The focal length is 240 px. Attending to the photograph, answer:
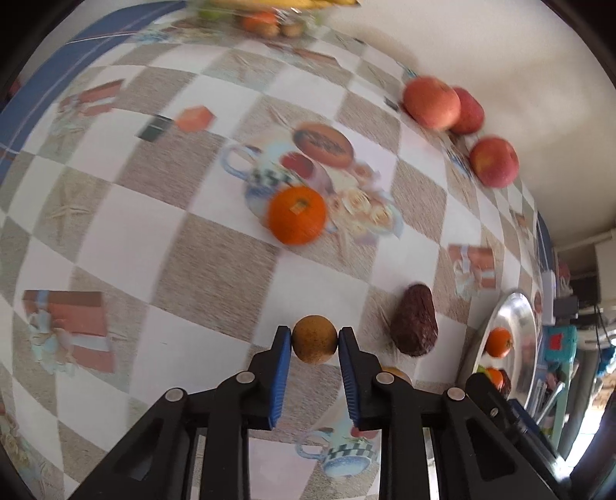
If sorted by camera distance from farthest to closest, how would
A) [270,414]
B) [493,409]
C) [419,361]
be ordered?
[419,361]
[493,409]
[270,414]

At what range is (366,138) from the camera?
183 millimetres

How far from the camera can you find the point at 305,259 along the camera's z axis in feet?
0.498

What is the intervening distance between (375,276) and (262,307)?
84mm

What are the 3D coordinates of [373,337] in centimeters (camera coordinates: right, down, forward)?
(4.4, 4.8, 16.0)

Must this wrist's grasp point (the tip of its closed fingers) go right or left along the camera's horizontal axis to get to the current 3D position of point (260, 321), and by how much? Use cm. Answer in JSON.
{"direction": "left", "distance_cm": 3.0}

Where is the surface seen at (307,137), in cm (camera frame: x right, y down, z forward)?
(-0.3, -10.4, 16.4)

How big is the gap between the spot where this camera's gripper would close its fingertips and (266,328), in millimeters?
27

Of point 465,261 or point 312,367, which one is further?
point 465,261

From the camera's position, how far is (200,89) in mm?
138

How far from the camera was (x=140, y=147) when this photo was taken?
119mm

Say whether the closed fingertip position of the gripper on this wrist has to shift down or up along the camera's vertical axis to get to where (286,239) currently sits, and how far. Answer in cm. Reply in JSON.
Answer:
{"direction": "up", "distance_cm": 5.2}

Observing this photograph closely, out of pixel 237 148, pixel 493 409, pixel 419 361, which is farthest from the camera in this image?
pixel 419 361

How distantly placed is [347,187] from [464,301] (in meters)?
0.162

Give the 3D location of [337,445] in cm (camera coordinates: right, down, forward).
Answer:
(1.9, 12.7, 13.7)

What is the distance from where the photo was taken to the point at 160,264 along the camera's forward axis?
119mm

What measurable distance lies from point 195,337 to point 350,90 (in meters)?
0.259

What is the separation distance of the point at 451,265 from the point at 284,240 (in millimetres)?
163

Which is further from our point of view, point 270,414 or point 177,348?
point 177,348

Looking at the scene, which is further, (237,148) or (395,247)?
(395,247)

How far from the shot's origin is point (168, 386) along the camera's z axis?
0.358 ft

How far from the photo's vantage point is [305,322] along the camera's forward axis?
4.81 inches

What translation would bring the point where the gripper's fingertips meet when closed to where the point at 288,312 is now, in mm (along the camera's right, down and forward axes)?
(-14, -9, 12)

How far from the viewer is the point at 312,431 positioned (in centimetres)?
13.3

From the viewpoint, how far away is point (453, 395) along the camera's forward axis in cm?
6.1

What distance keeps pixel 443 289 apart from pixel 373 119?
0.175m

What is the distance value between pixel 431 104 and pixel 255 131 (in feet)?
0.636
